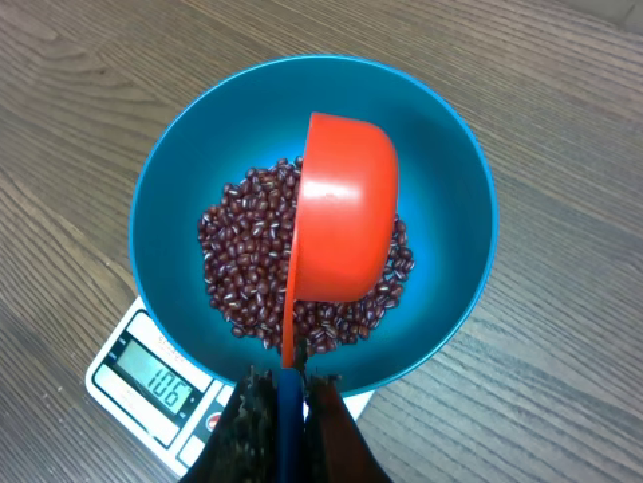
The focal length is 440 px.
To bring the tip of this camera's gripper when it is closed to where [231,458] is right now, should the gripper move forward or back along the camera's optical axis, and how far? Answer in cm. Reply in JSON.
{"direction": "back", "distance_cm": 3.6}

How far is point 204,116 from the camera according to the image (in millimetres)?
228

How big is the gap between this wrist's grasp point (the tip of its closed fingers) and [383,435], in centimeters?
18.9

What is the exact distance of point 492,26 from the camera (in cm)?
35.3

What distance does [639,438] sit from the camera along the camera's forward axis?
0.25m

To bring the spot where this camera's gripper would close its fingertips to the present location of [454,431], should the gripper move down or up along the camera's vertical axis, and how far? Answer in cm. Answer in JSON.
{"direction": "down", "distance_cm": 7.7}

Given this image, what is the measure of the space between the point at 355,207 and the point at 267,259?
0.355 feet

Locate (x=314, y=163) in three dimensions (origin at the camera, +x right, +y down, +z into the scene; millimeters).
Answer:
(-3, -25, 140)

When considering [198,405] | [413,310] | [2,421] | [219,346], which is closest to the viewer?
[219,346]

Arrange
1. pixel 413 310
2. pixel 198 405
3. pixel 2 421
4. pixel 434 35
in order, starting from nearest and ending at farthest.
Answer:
pixel 413 310 < pixel 198 405 < pixel 2 421 < pixel 434 35

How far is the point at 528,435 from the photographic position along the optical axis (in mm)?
256

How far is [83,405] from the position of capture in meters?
0.28

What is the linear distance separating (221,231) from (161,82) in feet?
0.61

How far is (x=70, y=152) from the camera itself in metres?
0.34

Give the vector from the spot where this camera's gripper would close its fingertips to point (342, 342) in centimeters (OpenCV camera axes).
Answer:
(1.6, 2.0, 14.1)

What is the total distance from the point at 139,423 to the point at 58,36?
13.78 inches

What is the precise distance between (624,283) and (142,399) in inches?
12.14

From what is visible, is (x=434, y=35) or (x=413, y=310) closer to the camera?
(x=413, y=310)

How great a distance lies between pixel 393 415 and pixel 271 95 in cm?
19.9

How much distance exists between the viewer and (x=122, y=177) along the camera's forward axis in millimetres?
330

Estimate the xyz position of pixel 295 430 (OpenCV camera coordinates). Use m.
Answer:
(-0.005, 0.034, 0.077)

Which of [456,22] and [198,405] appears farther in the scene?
[456,22]

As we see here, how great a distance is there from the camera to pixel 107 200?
0.33 m

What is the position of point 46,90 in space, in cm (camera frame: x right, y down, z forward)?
(-24.0, -13.2, 36.5)

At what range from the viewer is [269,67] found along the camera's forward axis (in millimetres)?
225

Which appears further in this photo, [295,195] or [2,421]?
[2,421]

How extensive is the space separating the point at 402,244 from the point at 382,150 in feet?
0.37
